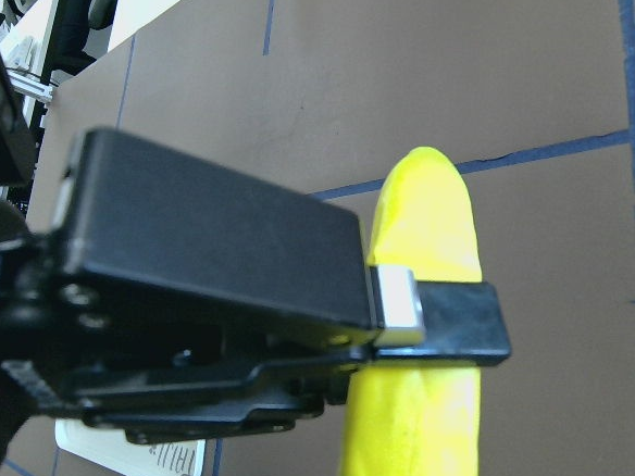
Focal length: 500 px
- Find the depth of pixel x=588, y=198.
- Around 13.3 inches
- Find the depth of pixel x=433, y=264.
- Around 4.9 inches
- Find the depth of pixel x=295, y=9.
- Around 24.2 inches
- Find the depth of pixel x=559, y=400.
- Around 12.7 inches
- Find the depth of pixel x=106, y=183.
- Around 3.2 inches
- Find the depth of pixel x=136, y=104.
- Around 34.3 inches
